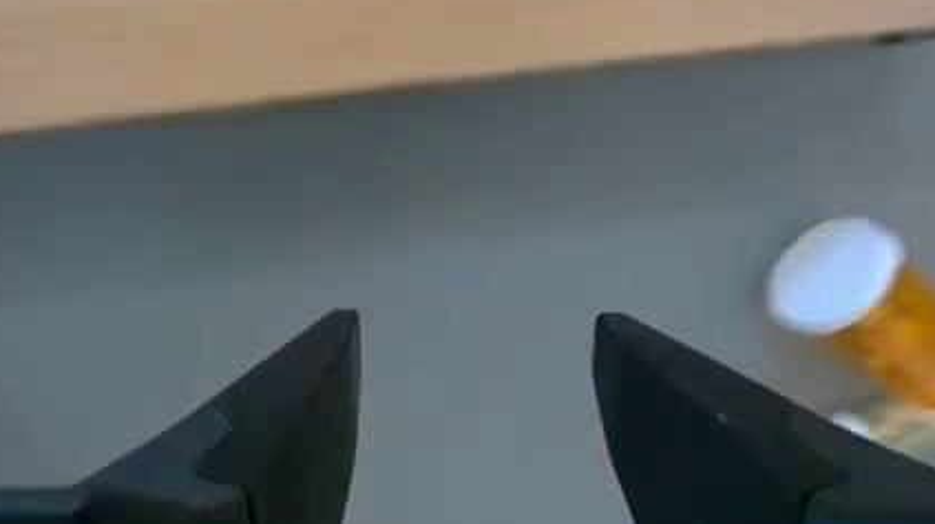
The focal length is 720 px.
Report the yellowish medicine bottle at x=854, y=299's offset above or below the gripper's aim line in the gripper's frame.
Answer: 2.0 inches down
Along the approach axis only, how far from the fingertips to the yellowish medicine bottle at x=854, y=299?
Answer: 4.6 inches
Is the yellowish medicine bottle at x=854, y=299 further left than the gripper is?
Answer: No
